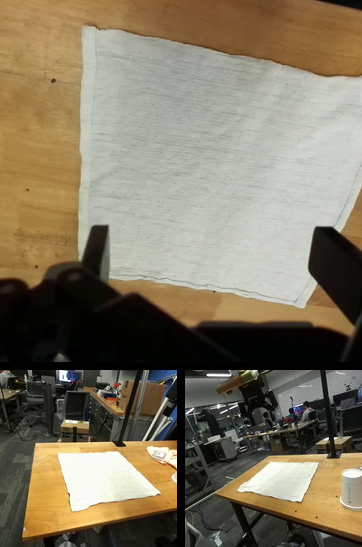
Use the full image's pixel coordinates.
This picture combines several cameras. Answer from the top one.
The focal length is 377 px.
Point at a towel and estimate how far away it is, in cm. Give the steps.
Position in the image: (221, 153)
Edge pixels: (79, 148), (358, 193)
Size in pixels = √((358 − 79)² + (193 − 148)²) = 283 px
Real size ≈ 41.0 cm
Depth = focal length × real size / size in pixels = 377 × 41.0 / 283 = 54.6 cm
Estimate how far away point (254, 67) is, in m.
0.46
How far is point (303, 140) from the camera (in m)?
0.51
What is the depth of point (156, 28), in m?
0.44
